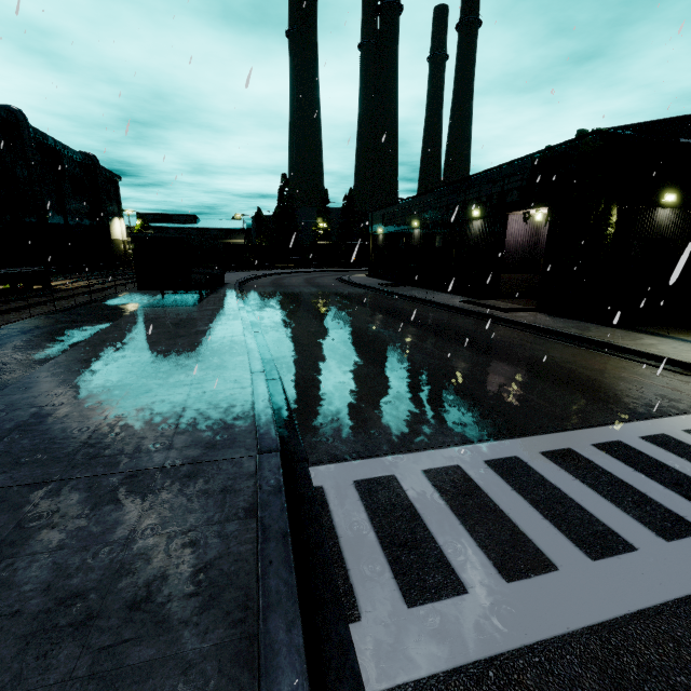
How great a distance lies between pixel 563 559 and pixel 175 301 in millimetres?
21299

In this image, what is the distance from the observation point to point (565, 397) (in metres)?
7.80

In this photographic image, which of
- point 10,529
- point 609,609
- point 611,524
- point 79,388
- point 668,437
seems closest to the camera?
point 609,609

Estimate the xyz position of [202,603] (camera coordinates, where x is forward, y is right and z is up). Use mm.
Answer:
(2891, -1197, -2154)

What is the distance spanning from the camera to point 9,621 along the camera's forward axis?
273 centimetres

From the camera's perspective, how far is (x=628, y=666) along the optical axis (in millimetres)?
2705

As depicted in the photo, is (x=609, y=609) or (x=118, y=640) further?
(x=609, y=609)

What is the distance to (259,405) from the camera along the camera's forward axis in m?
6.57

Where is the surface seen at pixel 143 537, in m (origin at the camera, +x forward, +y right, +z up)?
(3.55, -2.08, -1.97)

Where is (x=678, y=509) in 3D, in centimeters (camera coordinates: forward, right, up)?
(441, 425, -209)

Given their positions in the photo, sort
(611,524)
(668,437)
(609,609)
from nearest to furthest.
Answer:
(609,609), (611,524), (668,437)

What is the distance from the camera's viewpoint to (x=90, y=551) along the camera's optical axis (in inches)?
133

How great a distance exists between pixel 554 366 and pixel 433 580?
8.57m

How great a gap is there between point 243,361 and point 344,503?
5.83m

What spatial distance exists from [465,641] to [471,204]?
2495 cm

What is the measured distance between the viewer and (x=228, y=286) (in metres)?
29.7

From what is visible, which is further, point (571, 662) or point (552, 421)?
point (552, 421)

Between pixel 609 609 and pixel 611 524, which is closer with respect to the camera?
pixel 609 609

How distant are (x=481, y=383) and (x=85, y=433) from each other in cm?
815

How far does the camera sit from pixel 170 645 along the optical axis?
2578mm

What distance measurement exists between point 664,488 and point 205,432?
6.77 meters

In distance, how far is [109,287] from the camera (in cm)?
2664

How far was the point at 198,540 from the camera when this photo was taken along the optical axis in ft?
11.5
